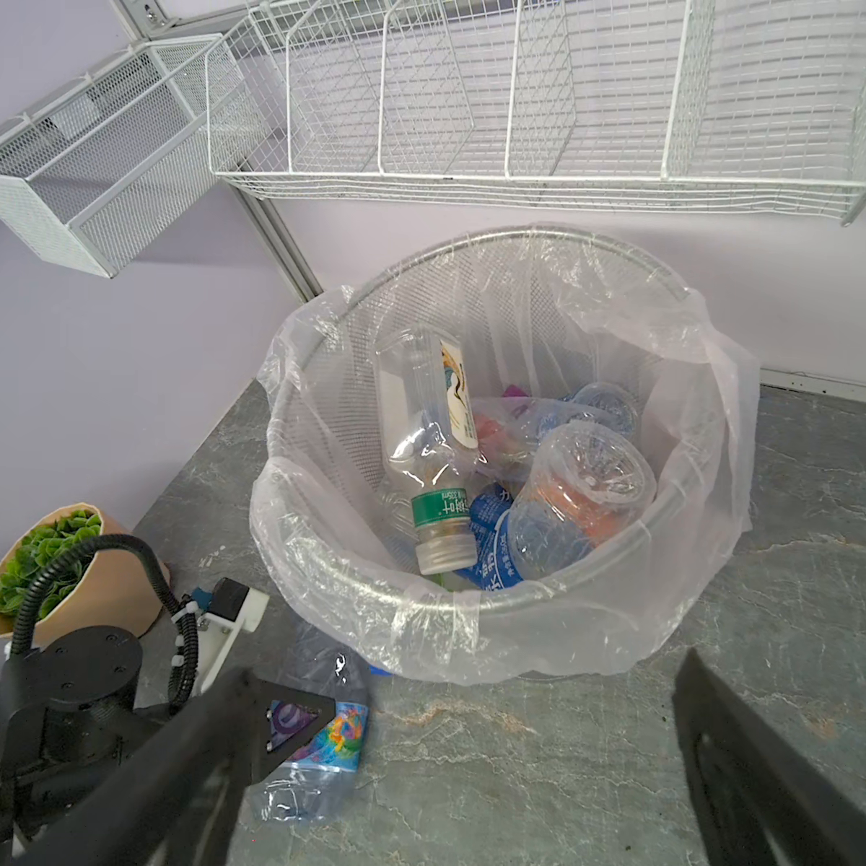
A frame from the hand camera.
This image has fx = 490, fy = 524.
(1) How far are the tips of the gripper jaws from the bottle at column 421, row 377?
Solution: 10.7 in in a straight line.
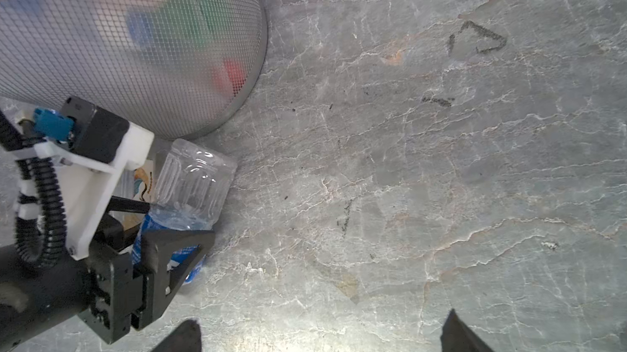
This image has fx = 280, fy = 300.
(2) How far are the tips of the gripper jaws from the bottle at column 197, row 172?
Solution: 9.6 in in a straight line.
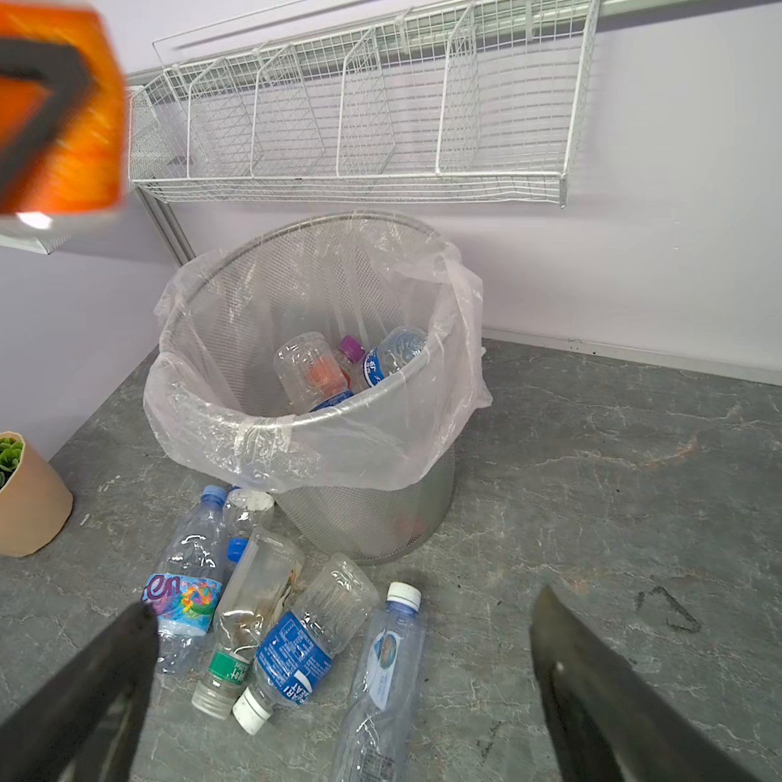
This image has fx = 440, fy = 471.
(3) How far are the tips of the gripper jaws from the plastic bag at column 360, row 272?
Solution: 16.0 in in a straight line.
